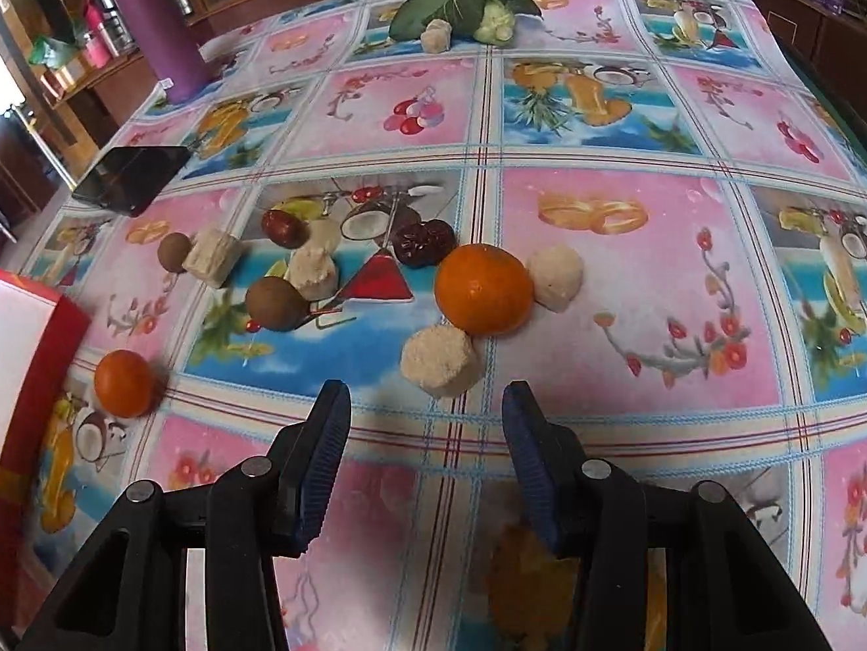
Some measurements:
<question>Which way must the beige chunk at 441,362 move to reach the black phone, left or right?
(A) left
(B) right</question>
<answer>(A)</answer>
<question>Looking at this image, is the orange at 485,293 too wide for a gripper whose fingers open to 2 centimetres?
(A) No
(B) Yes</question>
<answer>(B)</answer>
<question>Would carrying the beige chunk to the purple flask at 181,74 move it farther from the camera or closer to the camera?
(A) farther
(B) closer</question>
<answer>(A)</answer>
